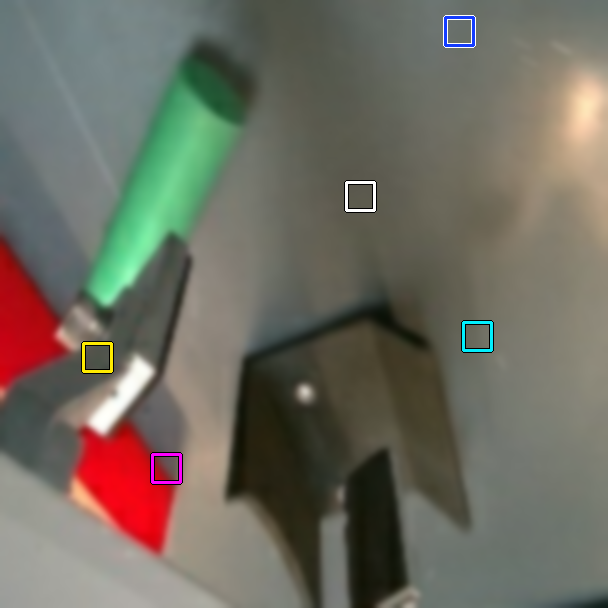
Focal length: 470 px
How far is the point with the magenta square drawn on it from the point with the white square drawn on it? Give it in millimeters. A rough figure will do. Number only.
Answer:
198
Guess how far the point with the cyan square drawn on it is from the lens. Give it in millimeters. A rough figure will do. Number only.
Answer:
266
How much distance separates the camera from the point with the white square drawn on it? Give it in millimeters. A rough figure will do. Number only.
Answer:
227
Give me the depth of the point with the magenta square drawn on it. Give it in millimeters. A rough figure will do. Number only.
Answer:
321
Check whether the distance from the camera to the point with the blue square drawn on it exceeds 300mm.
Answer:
no
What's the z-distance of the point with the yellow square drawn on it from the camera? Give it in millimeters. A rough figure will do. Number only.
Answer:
106
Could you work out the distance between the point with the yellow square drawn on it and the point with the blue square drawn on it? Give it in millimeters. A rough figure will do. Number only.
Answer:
170
